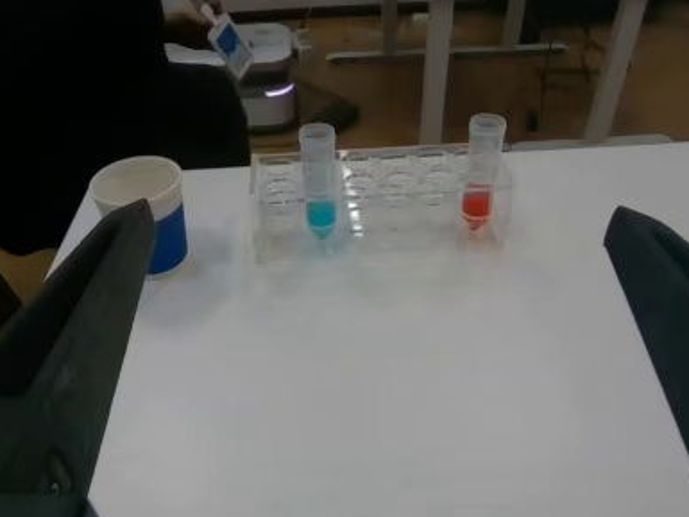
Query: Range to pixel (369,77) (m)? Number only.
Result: 2.62
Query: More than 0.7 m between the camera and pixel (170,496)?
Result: No
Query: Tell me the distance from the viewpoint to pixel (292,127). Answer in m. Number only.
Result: 2.25
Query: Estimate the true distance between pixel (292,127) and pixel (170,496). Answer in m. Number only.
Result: 2.00
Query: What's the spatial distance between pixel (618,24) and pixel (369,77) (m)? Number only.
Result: 1.10
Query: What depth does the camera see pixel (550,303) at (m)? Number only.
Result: 0.50
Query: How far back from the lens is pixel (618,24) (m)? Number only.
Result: 1.81
